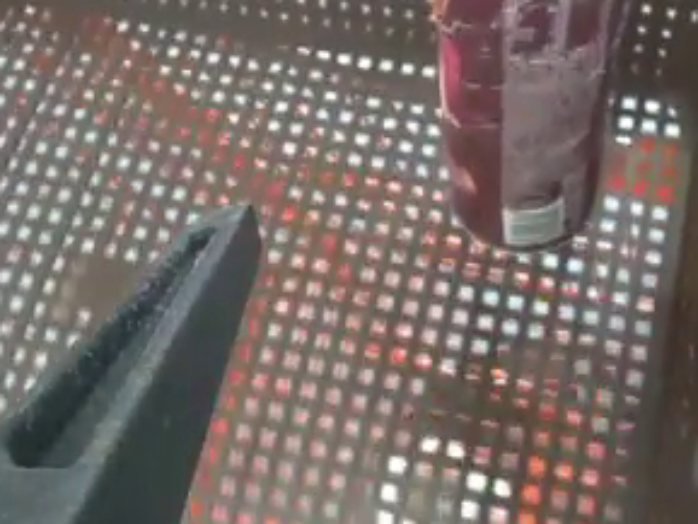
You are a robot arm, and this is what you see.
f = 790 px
Could you tell me how far apart the spot at (300, 22) and the spot at (158, 68) really are in centimeters? A rough figure will do.
Straight line: 7 cm.
Farther one, the spot at (375, 32) or the spot at (61, 443)?
That's the spot at (375, 32).
Estimate how far from the lens the spot at (356, 10) is. Give it in centimeters. A rough figure will do.
Somewhere near 37 cm.
What is the direct line distance between the spot at (320, 237) and the spot at (411, 146) in centimeters? A rough figure will do.
About 6 cm.
How far back from the lens is the spot at (158, 68) in centimeters? A rough figure will do.
Estimated at 41 cm.
At what distance from the camera does the spot at (320, 237) appear in centimeters? A rough figure will do.
Looks like 36 cm.
